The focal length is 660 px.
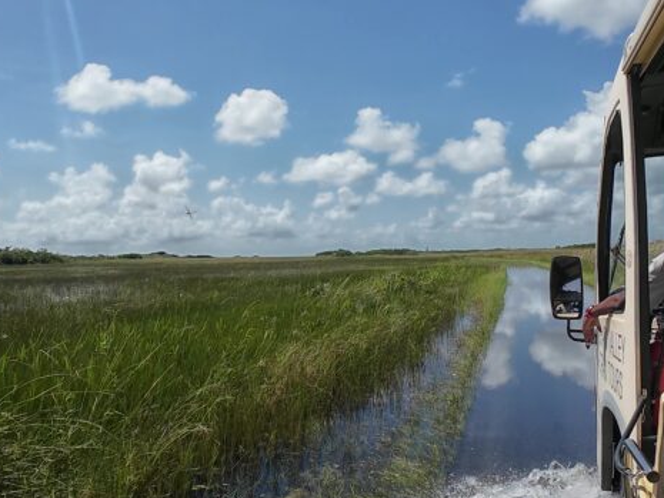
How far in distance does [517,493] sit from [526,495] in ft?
0.29

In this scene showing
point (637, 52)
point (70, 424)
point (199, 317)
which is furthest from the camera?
point (199, 317)

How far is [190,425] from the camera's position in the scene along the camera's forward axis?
512 cm

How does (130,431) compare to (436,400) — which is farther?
(436,400)

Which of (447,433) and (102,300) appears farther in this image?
(102,300)

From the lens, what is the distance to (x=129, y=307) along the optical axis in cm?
1181

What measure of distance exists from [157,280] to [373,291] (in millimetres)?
10899

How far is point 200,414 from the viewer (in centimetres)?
554

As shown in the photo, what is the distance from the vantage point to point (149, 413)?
5302 millimetres

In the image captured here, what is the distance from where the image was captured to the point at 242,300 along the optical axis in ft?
44.5

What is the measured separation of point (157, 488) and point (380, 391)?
4.30 m

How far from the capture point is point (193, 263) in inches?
2516

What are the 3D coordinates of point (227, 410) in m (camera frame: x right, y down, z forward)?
(-0.94, 1.43, 5.86)

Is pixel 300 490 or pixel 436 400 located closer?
pixel 300 490

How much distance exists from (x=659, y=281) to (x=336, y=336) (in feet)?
21.6

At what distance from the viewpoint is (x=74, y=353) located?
6234 millimetres

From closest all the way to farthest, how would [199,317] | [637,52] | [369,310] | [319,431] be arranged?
1. [637,52]
2. [319,431]
3. [199,317]
4. [369,310]

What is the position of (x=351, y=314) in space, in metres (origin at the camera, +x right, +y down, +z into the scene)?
(0.33, 1.20, 12.17)

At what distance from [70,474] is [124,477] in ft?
1.10

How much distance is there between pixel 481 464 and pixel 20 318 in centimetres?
714

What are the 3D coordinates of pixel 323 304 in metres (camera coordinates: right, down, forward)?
(-0.20, 1.07, 12.85)

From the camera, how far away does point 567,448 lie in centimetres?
647

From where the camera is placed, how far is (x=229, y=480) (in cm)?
534
